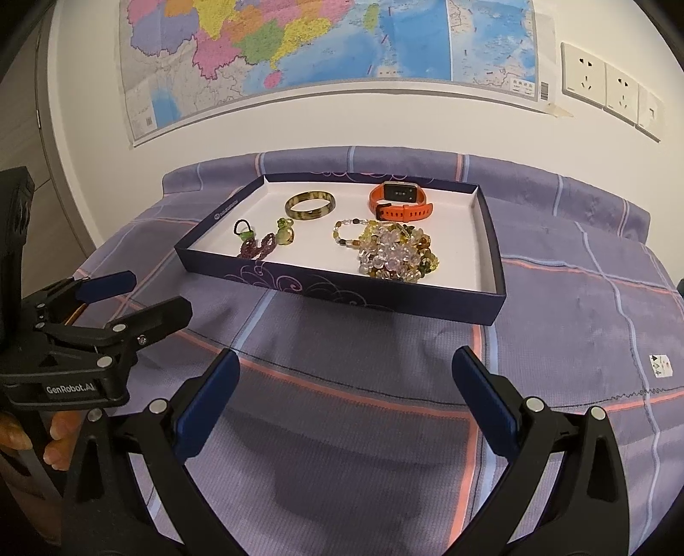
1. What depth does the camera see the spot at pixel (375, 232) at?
24.7 cm.
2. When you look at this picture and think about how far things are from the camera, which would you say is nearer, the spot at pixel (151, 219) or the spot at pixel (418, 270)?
The spot at pixel (418, 270).
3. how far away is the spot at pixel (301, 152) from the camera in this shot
40.2 cm.
